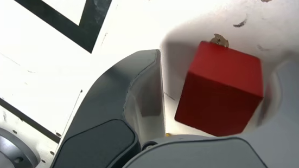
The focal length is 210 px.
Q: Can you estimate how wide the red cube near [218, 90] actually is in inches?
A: Close to 1.5 in.
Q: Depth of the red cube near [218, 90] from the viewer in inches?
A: The depth is 4.2 in.
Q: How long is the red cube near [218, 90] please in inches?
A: It's about 2.1 in long.
